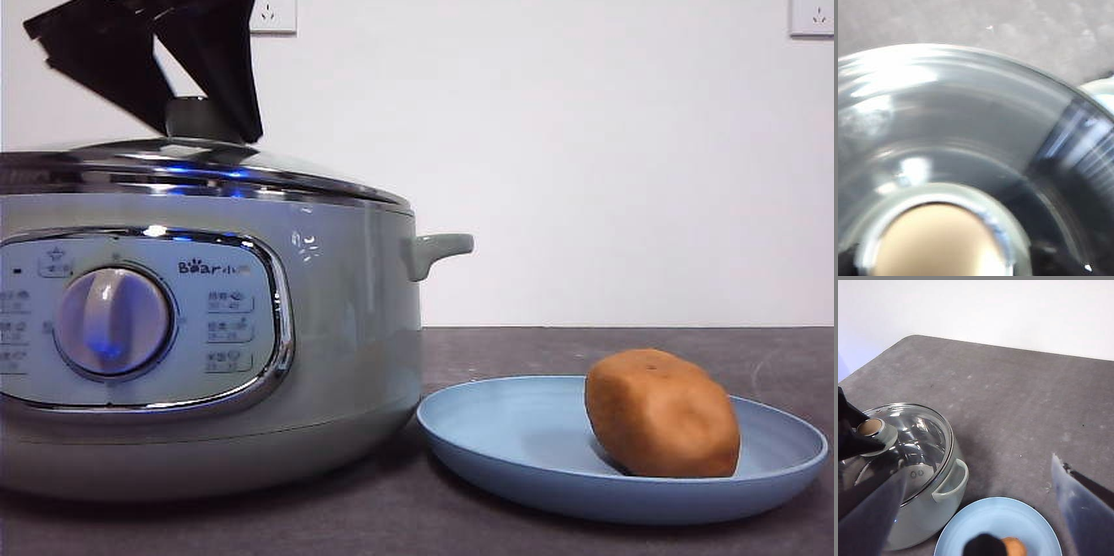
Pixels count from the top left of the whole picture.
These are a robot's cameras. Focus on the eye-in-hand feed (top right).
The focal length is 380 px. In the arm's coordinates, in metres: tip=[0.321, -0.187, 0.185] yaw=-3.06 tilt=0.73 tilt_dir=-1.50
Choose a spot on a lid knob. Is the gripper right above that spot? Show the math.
Lid knob: pixel (938, 268)
Spot straight below the gripper: (951, 251)
Gap right in the picture ≈ -0.004 m
Gap up in the picture ≈ -0.008 m
Picture right, in the arm's axes = (cos(yaw), sin(yaw)) = (cos(-3.06), sin(-3.06)) = (-0.997, -0.082)
Picture up, in the arm's axes = (-sin(yaw), cos(yaw)) = (0.082, -0.997)
Move = gap right * picture right + gap up * picture up = -0.004 * (-0.997, -0.082) + (-0.008) * (0.082, -0.997) = (0.003, 0.008) m
Goal = tip + move = (0.321, -0.187) + (0.003, 0.008) = (0.324, -0.179) m
Length of the move = sqrt(0.003^2 + 0.008^2) = 0.009 m
Lined up (within 0.02 m)? 0.009 < 0.02, so yes
